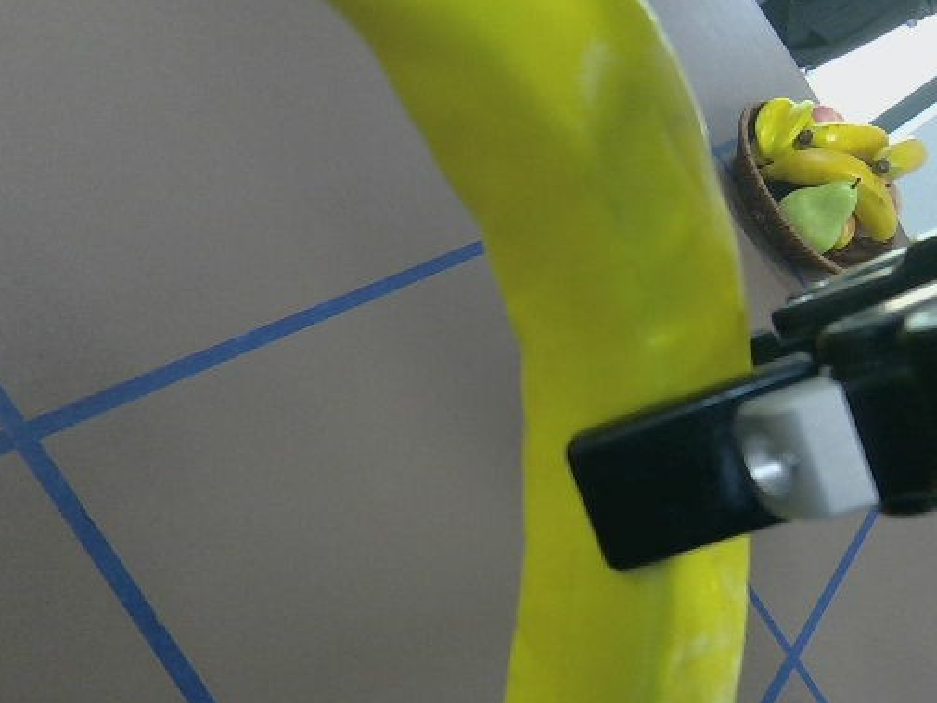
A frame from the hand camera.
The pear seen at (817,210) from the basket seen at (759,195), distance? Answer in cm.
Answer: 6.4 cm
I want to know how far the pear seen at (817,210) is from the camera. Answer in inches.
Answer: 36.1 in
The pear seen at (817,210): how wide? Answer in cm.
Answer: 6.6 cm
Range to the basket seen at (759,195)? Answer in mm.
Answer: 915 mm
